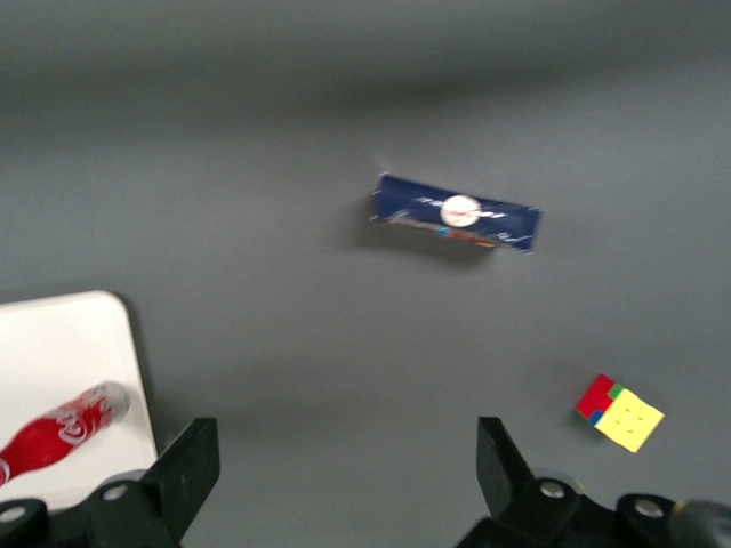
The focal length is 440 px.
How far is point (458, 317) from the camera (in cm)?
54.4
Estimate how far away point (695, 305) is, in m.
0.540
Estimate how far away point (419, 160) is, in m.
0.526
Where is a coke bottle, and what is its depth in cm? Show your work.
Position in the image: (57, 433)
Opposite edges: (48, 413), (70, 451)
Apparent size = sqrt((70 - 48)^2 + (451 - 413)^2) = 44 px
Physical size: about 4.7 cm
Distance from the camera = focal length * physical size / apparent size = 440 * 4.7 / 44 = 47.0 cm
